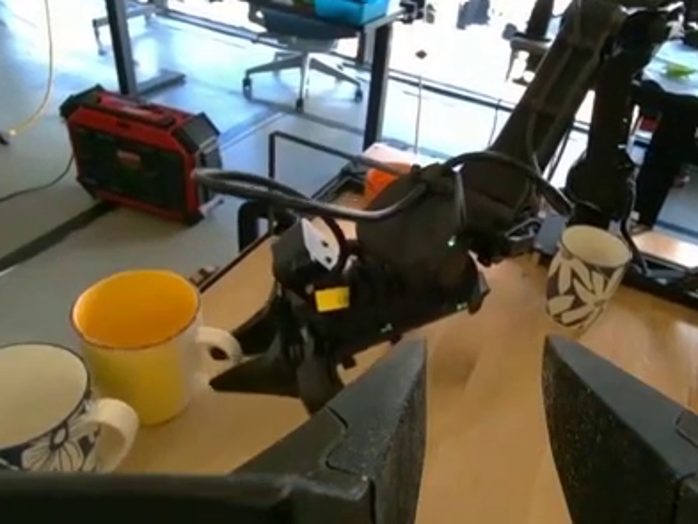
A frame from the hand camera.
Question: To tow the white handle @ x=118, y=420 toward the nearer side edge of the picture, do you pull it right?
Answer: no

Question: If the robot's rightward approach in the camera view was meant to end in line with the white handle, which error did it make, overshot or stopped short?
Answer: overshot

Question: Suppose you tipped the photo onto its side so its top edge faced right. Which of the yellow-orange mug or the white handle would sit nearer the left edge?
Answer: the white handle

